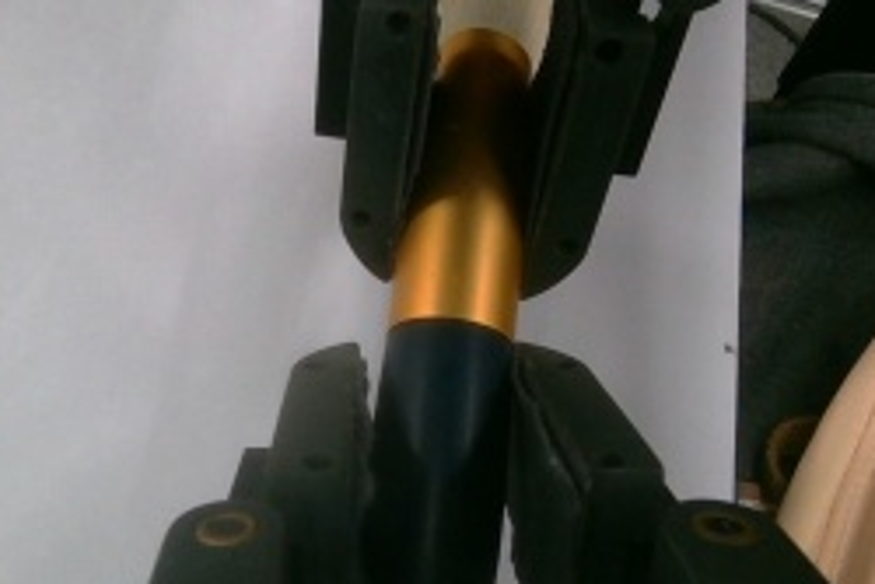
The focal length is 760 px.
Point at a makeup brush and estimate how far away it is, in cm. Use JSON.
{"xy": [439, 449], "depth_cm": 8.2}
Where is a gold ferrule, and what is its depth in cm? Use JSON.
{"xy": [456, 281], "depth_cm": 8.7}
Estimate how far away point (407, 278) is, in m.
0.090
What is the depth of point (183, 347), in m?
0.150
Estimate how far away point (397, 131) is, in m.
0.084
